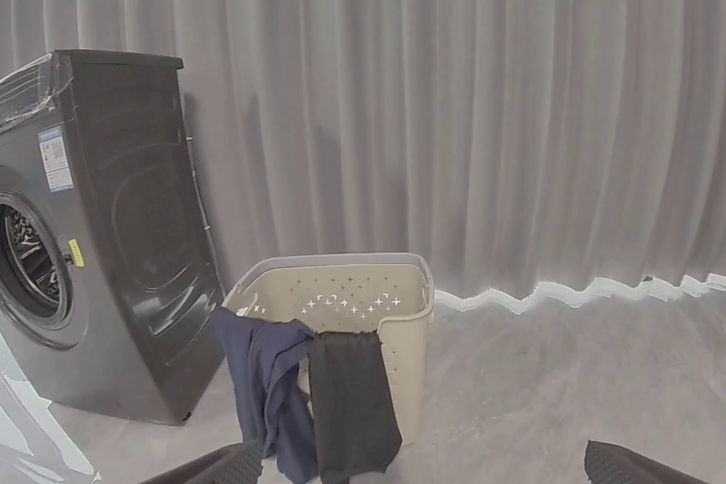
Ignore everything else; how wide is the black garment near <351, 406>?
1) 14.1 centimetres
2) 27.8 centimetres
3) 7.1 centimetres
1
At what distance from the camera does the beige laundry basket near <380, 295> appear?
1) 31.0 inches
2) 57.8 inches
1
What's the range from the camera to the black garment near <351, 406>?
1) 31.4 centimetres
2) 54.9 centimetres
2
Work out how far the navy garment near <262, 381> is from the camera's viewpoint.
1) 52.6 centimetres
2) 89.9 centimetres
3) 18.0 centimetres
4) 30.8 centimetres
1
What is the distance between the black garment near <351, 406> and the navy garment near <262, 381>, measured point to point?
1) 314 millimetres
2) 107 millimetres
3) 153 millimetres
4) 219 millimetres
3
